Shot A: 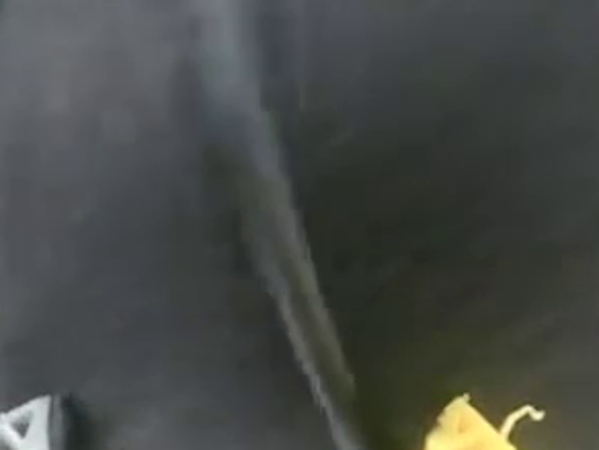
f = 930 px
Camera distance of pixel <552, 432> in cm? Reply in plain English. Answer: As far as I can tell, pixel <552, 432> is 13.7 cm from the camera.
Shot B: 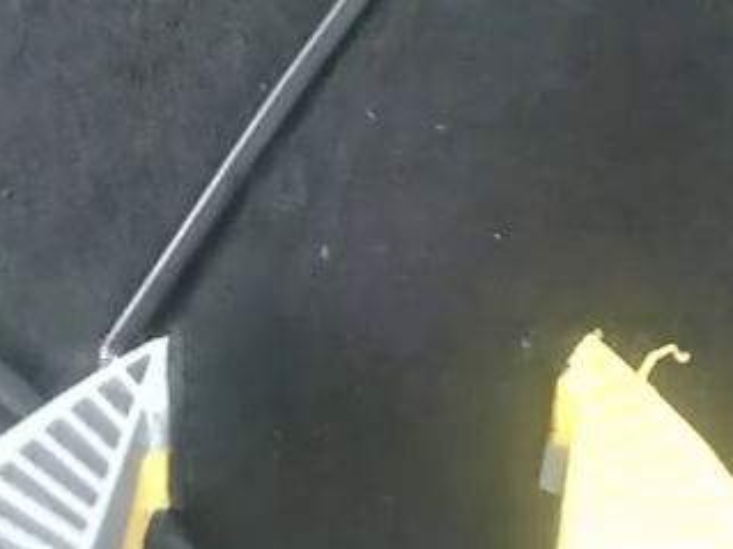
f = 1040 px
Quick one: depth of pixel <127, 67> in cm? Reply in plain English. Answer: Pixel <127, 67> has a depth from the camera of 15.3 cm.
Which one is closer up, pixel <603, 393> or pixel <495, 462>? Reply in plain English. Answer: The nearer to the camera, of pixel <603, 393> and pixel <495, 462>, is pixel <603, 393>.
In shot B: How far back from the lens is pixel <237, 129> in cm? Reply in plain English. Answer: Seen from the camera, pixel <237, 129> lies at a depth of 15.7 cm.
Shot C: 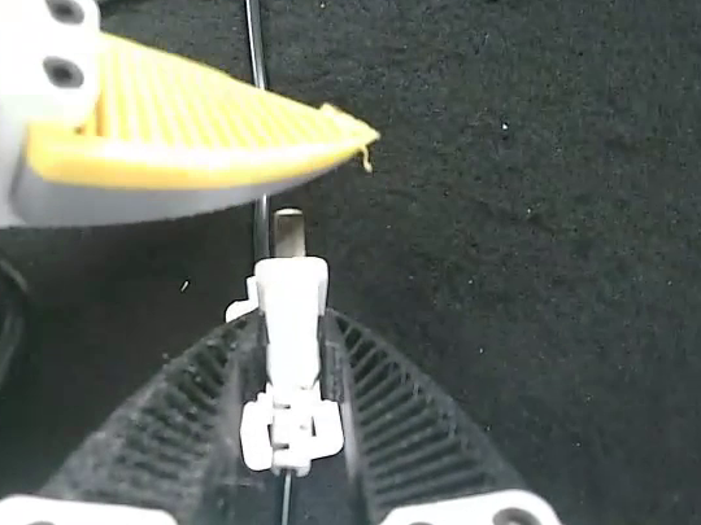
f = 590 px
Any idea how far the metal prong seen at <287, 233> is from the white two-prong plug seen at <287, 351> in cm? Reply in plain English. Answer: The distance separating the metal prong seen at <287, 233> and the white two-prong plug seen at <287, 351> is roughly 2.5 cm.
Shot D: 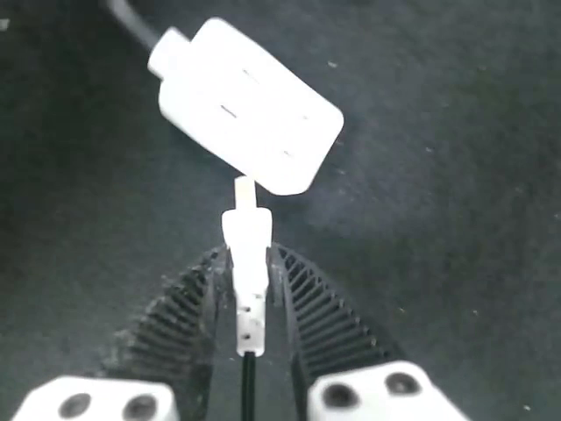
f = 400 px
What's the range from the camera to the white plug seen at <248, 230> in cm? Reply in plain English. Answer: In camera coordinates, the white plug seen at <248, 230> has a depth of 12.0 cm.
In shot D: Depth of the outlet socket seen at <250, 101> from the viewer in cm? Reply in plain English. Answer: The estimated depth of the outlet socket seen at <250, 101> from the camera is 12.3 cm.
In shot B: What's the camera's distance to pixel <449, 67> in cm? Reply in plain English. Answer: From where the picture was taken, pixel <449, 67> is about 16.7 cm away.
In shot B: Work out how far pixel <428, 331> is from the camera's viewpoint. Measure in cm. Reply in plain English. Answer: Seen from the camera, pixel <428, 331> lies at a depth of 16.5 cm.
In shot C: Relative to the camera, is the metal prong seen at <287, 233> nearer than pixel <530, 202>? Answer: Yes
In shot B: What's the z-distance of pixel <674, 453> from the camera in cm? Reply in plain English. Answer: Pixel <674, 453> sits 10.9 cm from the camera.
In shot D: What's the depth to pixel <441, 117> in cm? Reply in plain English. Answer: The image puts pixel <441, 117> at a depth of 13.8 cm.
